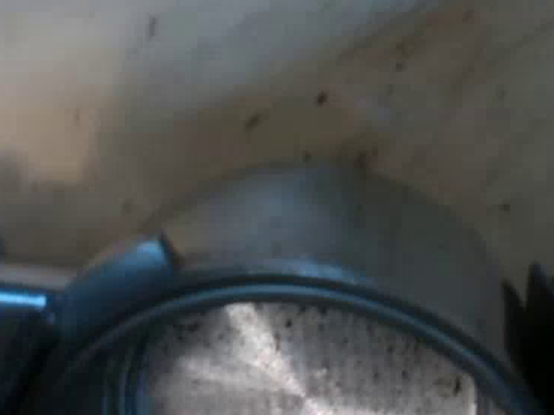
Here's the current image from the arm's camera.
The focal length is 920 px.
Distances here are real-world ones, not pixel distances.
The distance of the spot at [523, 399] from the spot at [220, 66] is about 5.6 cm.
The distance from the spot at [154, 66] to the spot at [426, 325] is 5.3 cm.
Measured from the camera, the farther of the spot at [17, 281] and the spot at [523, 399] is the spot at [17, 281].
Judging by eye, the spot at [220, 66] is 12.0 cm from the camera.
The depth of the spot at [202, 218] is 10.5 cm.
